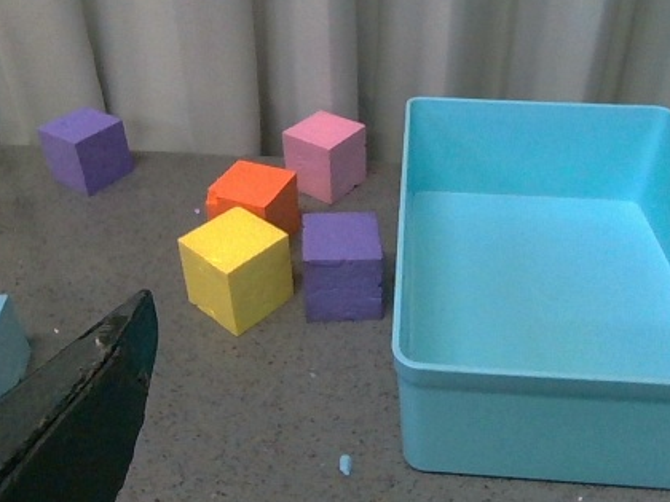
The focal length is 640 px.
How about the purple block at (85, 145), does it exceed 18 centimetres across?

no

